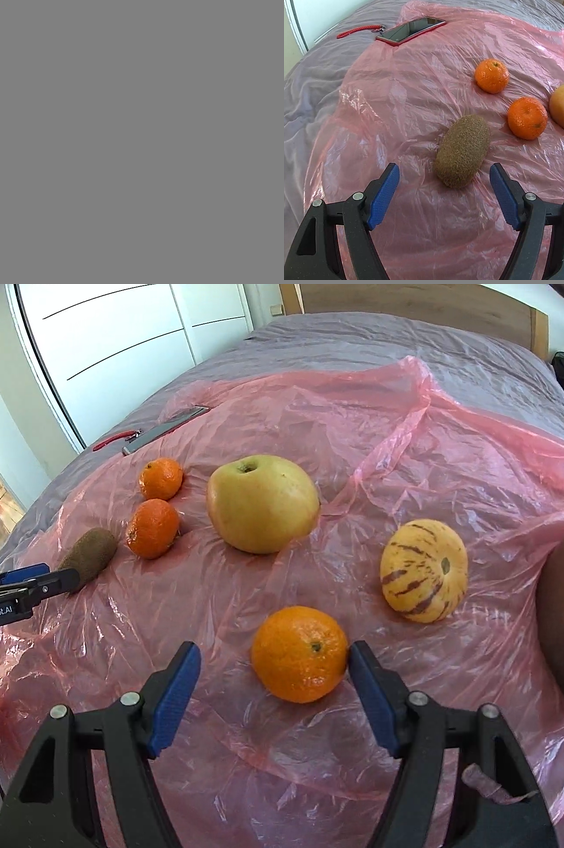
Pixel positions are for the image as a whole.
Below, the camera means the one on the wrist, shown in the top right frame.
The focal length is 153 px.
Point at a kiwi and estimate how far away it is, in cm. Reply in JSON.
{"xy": [462, 151], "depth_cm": 12.2}
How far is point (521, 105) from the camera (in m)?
0.147
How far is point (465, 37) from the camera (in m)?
0.234
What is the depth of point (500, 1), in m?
0.546
